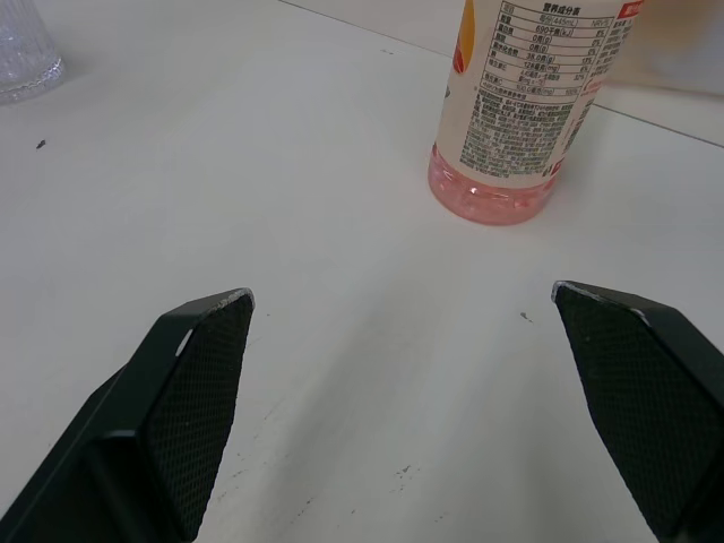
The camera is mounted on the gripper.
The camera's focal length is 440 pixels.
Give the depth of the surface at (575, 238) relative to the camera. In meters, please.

0.211

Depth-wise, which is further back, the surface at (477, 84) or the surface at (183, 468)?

surface at (477, 84)

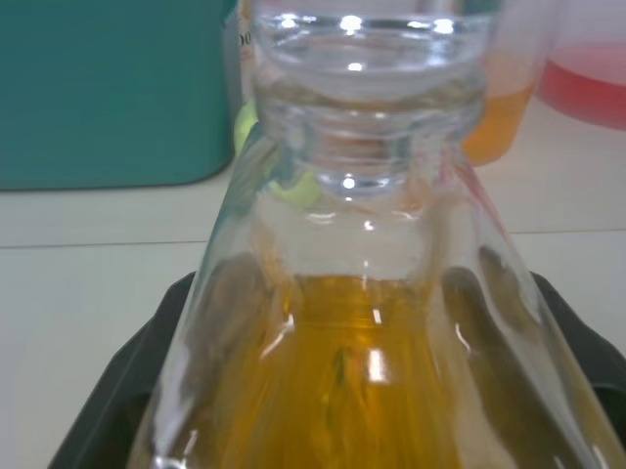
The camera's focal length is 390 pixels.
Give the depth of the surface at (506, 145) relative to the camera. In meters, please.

0.299

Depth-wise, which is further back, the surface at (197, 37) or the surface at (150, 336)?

surface at (197, 37)

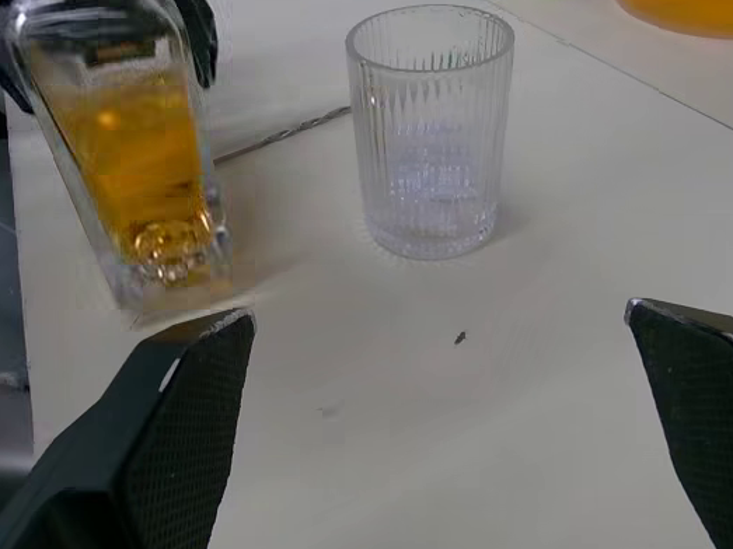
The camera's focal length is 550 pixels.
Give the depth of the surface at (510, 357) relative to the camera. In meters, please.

0.213

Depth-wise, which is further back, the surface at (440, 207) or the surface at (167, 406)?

surface at (440, 207)

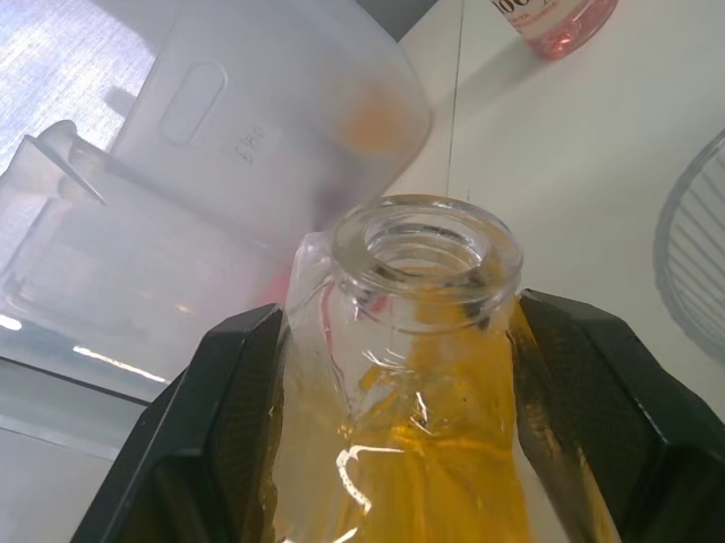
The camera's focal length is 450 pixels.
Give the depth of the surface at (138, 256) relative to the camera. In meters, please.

0.310

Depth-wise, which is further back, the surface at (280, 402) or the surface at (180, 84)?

surface at (180, 84)

